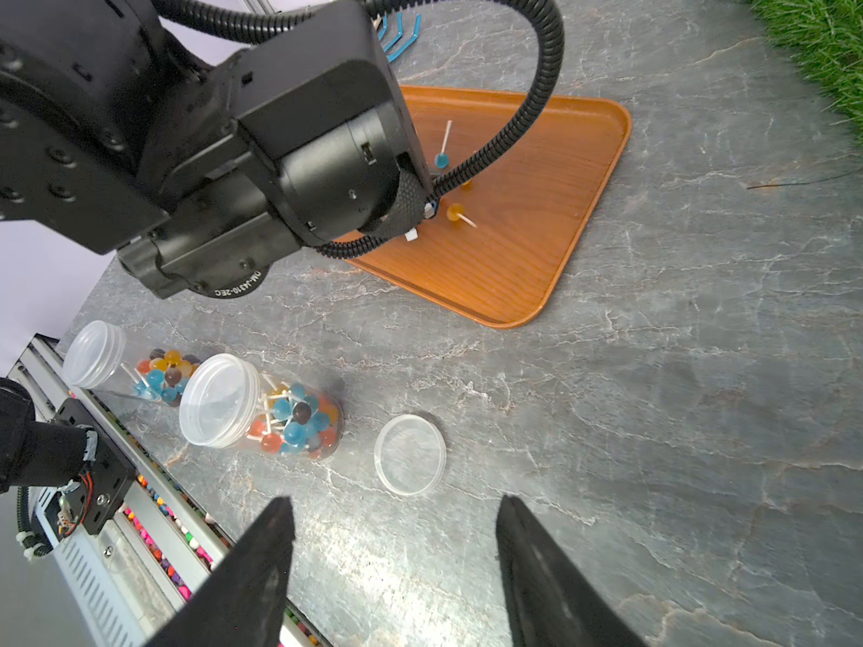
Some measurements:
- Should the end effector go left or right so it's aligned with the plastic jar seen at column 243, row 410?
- For the plastic jar seen at column 243, row 410, it's left.
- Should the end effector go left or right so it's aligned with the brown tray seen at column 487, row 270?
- For the brown tray seen at column 487, row 270, it's right.
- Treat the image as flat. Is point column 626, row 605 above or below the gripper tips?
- In the image, point column 626, row 605 is below the gripper tips.
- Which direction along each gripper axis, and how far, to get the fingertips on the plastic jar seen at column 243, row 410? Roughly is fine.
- Move the gripper 9 centimetres left, 6 centimetres down and 11 centimetres forward.
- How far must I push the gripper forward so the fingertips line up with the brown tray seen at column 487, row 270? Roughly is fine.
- Roughly 24 centimetres ahead of the tips.
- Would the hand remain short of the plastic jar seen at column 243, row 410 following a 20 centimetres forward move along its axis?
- no
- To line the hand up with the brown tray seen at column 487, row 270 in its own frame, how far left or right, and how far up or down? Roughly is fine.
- The alignment correction needed for the brown tray seen at column 487, row 270 in gripper coordinates is 8 centimetres right and 2 centimetres down.
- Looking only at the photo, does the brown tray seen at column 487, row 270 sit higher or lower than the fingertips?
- The brown tray seen at column 487, row 270 is higher in the photo.
